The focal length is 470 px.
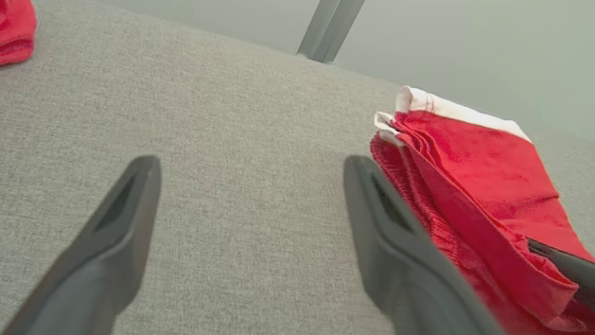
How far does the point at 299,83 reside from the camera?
0.437 metres

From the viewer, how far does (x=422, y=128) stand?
0.319 m

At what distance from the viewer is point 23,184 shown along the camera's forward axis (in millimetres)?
228

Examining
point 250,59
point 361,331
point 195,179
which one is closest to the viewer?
point 361,331

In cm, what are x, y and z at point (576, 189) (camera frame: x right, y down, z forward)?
(27.8, 2.1, 50.1)

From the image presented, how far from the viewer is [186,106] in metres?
0.333

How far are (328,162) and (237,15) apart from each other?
483 mm

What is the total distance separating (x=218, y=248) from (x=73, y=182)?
88mm

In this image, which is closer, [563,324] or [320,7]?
[563,324]

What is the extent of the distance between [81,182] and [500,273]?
0.237 metres

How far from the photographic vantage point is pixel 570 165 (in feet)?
1.820

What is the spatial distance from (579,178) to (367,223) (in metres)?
0.526

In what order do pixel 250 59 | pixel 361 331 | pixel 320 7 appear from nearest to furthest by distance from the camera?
pixel 361 331
pixel 250 59
pixel 320 7

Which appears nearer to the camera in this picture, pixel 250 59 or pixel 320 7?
pixel 250 59

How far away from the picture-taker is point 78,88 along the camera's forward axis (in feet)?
0.983

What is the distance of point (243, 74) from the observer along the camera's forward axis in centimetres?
40.9

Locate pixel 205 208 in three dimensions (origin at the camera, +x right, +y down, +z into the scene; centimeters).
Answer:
(-5.4, 2.4, 26.8)

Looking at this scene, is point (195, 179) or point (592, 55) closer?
point (195, 179)

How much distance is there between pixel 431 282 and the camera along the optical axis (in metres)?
0.077

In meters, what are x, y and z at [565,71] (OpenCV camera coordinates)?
(0.509, -0.186, 0.944)

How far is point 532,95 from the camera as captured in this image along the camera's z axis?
3.179 ft

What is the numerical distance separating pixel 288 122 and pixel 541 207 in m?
0.185
